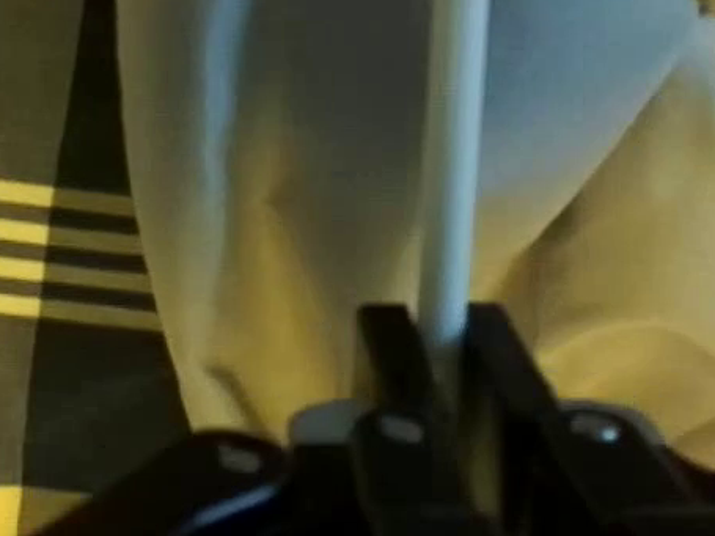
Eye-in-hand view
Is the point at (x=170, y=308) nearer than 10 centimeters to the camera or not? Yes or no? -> no
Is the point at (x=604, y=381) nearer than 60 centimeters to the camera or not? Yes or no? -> yes
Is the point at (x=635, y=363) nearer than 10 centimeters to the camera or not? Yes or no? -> no
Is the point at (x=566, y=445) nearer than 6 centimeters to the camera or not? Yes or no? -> no
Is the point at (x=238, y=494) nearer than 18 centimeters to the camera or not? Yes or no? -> yes
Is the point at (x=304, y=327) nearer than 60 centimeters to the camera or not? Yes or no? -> yes
